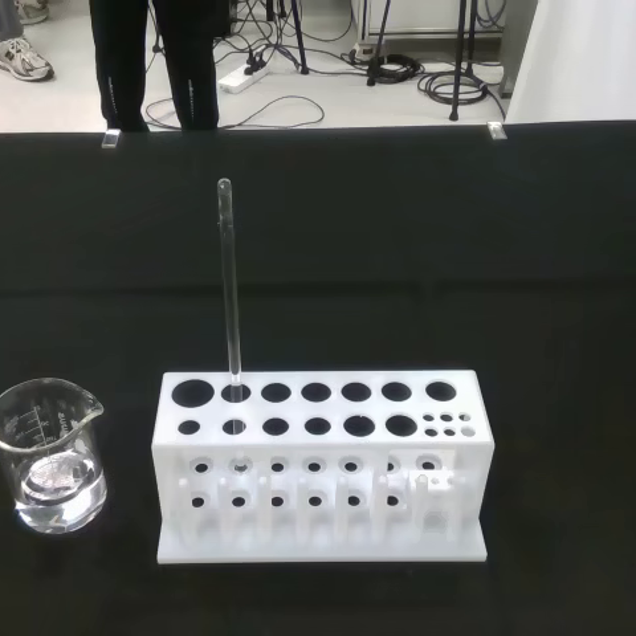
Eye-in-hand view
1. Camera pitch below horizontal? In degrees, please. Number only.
40
